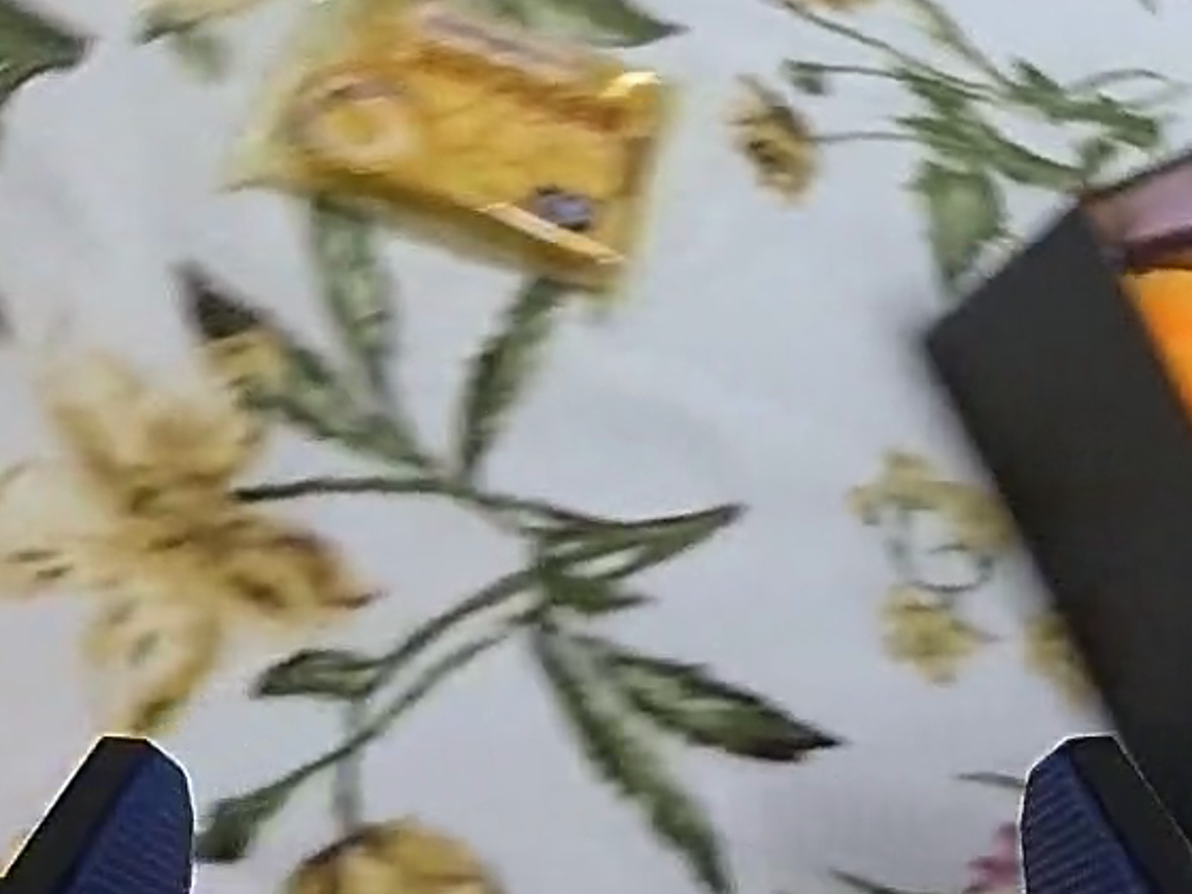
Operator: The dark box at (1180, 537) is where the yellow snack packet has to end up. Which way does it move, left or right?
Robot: right
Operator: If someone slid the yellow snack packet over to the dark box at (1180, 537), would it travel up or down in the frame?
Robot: down
